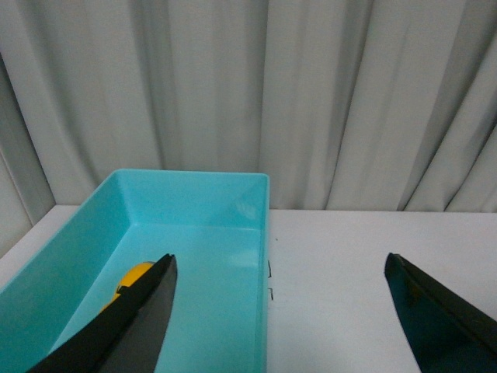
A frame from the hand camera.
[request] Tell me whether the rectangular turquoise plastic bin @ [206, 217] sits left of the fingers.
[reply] yes
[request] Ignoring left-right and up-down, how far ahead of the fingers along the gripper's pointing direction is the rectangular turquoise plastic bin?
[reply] 344 millimetres
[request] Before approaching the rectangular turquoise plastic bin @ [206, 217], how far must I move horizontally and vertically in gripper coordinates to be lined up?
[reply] left: 78 millimetres, down: 225 millimetres
